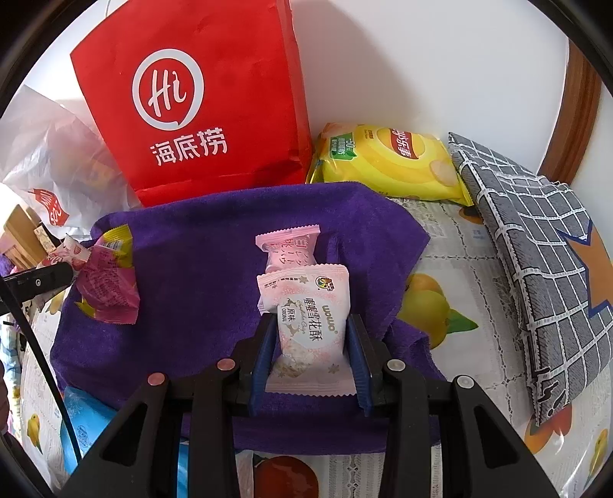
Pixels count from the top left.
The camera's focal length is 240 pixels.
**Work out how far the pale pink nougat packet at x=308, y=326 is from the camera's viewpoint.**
The depth is 10.8 centimeters.

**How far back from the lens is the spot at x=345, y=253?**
About 18.6 centimeters from the camera.

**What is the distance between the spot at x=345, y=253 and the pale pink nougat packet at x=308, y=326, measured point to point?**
Close to 9.0 centimeters.

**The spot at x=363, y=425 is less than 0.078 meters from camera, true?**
No.

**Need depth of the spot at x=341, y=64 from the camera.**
The depth is 21.3 centimeters.

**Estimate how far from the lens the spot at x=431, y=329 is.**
The camera is 15.5 centimeters from the spot at x=431, y=329.

